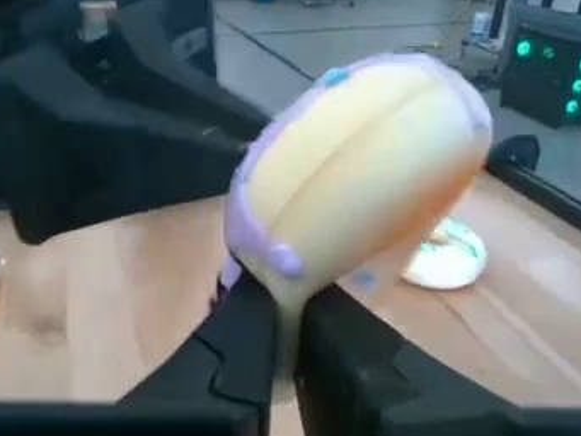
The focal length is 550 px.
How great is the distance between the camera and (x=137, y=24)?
18.9cm

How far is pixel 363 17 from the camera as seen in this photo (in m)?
5.182

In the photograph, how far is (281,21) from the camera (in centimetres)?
506.5

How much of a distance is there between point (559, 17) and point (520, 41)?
32.4 cm

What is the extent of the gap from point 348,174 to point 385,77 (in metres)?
0.020

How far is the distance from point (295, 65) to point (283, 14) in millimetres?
1224

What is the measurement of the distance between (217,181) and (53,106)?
5.2 cm

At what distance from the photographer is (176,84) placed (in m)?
0.179

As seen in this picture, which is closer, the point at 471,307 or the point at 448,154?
the point at 448,154

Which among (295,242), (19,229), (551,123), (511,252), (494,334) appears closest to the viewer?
(295,242)

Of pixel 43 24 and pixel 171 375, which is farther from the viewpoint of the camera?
pixel 43 24

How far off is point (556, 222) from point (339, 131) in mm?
555

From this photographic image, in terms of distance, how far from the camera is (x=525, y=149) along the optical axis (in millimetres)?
705

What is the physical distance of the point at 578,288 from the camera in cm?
48.7

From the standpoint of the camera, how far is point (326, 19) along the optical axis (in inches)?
201.99

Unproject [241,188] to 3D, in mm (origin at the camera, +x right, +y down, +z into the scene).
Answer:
(-9, -6, 102)

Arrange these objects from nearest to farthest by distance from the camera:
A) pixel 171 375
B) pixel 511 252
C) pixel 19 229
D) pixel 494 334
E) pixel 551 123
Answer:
pixel 171 375
pixel 19 229
pixel 494 334
pixel 511 252
pixel 551 123

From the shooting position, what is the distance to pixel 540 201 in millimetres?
625

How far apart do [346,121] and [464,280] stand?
40.1 cm

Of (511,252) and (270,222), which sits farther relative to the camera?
(511,252)

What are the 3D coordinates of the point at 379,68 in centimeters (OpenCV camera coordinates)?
(1.6, -2.7, 10.3)

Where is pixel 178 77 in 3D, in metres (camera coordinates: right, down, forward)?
(-0.038, -0.047, 0.180)

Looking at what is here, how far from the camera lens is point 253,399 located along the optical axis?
2.37 inches
